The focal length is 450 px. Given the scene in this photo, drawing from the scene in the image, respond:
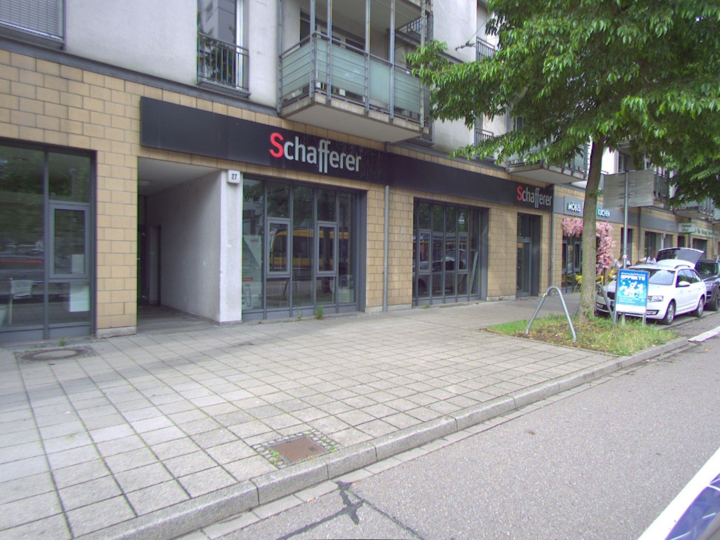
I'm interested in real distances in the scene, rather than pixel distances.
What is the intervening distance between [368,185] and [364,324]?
3543mm

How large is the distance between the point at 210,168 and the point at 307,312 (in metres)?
3.74

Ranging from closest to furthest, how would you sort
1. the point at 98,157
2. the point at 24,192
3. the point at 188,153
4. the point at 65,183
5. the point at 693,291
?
the point at 98,157, the point at 188,153, the point at 24,192, the point at 65,183, the point at 693,291

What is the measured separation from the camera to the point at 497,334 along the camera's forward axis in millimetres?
8444

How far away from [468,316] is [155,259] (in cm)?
870

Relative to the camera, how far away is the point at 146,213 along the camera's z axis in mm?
12679

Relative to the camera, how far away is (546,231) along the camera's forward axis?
16733mm

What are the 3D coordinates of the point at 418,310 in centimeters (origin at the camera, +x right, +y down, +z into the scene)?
(152, 101, 1157)

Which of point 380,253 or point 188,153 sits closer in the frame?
point 188,153

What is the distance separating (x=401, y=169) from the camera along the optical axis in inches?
453

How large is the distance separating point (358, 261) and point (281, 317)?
8.34ft

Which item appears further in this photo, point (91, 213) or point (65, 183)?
point (65, 183)

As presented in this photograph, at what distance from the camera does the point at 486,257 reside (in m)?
14.7

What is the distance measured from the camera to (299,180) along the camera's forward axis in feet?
33.1

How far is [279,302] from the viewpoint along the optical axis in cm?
1222

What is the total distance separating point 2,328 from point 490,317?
9441 millimetres

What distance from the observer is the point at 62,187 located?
1133cm

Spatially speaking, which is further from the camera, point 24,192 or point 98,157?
point 24,192

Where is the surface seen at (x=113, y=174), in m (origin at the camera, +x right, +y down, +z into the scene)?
(-4.09, -1.53, 7.42)

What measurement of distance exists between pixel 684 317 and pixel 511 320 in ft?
20.5

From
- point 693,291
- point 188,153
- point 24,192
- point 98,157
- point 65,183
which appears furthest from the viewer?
point 693,291

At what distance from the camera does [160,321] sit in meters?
9.27

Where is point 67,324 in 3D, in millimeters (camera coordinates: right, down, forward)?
(-4819, 857, 7392)
